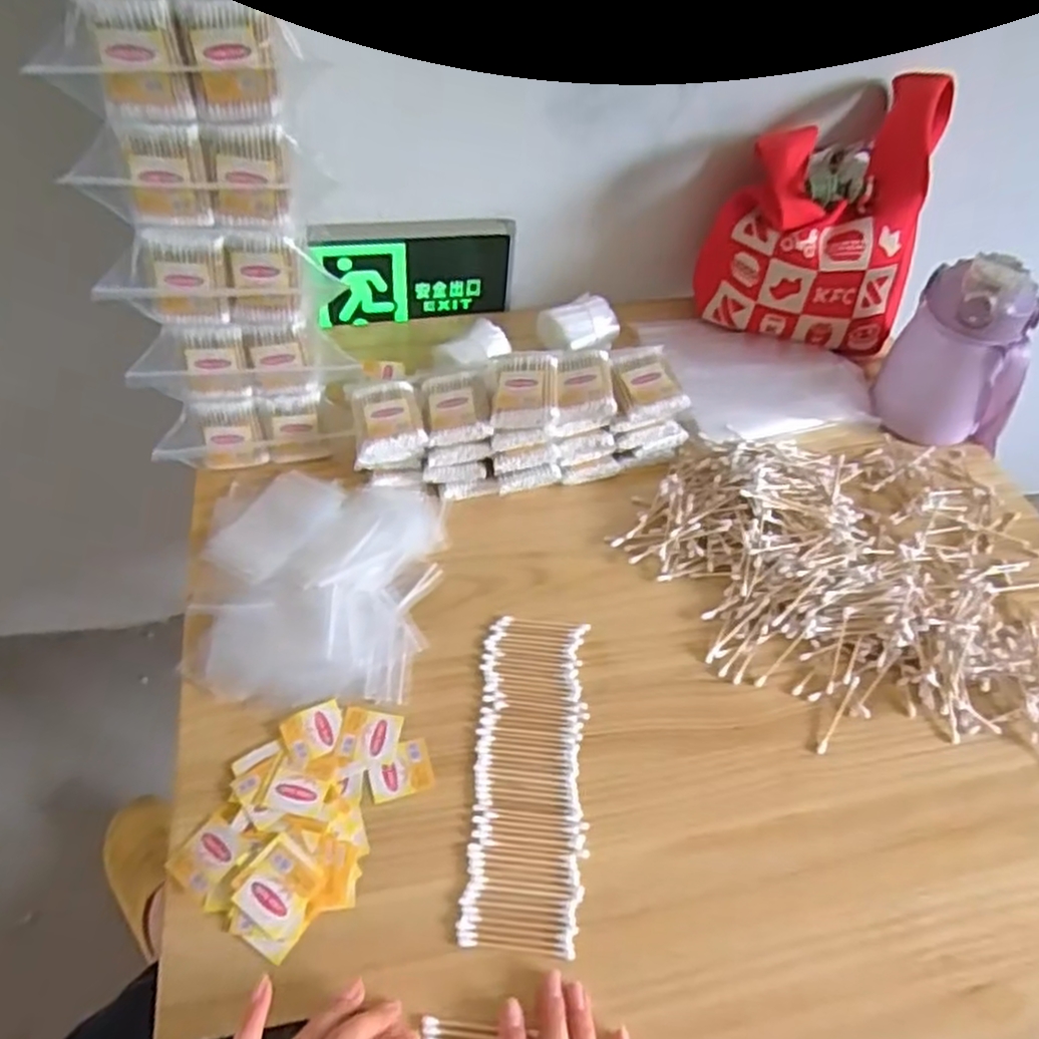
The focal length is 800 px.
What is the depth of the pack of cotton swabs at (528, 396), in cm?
70.7
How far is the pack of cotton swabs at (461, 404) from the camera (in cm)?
71.3
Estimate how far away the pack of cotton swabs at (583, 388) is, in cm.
71.5
